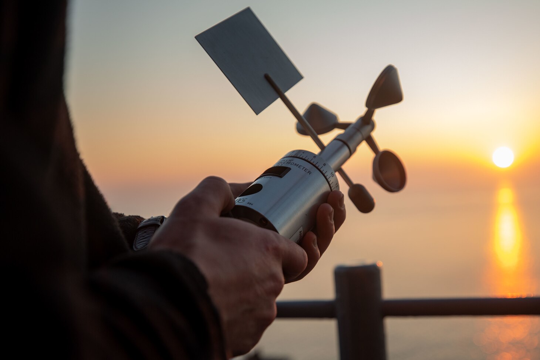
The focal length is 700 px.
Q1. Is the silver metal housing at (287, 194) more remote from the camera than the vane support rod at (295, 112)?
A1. no

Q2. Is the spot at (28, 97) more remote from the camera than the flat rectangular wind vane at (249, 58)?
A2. no

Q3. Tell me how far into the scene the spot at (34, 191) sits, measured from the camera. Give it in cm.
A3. 29.3

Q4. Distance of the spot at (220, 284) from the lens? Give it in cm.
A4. 36.3

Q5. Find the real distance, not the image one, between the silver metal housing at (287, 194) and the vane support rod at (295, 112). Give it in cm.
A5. 10.4

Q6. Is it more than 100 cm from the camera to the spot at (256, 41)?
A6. no

